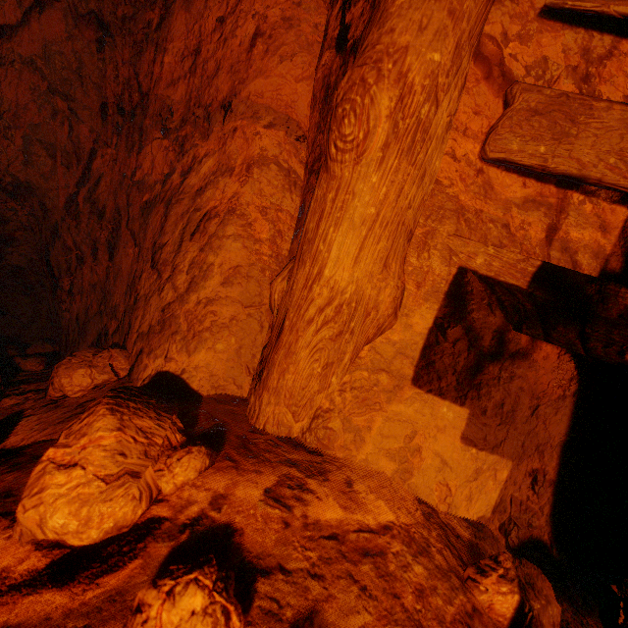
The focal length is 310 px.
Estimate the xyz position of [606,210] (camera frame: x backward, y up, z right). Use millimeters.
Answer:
(-1174, 387, 1095)

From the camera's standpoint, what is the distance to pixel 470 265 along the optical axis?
1119 mm

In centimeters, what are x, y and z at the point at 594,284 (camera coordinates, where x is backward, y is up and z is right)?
(-102, 10, 91)

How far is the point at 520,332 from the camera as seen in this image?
1107 millimetres

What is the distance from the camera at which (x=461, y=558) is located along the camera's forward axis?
0.87 m

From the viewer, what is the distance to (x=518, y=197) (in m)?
1.17

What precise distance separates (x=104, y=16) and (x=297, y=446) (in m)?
2.74

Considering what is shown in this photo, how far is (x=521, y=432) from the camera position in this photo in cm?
118

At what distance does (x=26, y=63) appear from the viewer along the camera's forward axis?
7.61ft

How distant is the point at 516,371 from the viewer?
1124 millimetres

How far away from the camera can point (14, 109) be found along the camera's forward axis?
2.44 meters

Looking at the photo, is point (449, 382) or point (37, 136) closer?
point (449, 382)

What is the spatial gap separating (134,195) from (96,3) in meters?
1.20

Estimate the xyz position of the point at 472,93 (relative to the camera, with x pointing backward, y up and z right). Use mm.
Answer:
(-1127, 791, 569)

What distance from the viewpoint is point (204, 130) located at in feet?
5.48

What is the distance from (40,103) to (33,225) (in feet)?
3.18

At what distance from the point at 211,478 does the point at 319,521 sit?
0.30m

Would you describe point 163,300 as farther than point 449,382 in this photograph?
Yes

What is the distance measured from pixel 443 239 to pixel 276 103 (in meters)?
1.02

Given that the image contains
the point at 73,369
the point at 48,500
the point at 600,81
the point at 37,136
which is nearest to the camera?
the point at 48,500

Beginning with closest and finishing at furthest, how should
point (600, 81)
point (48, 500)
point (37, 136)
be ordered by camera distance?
point (48, 500)
point (600, 81)
point (37, 136)

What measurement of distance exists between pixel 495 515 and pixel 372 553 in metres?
0.76

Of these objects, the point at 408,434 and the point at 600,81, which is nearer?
the point at 408,434
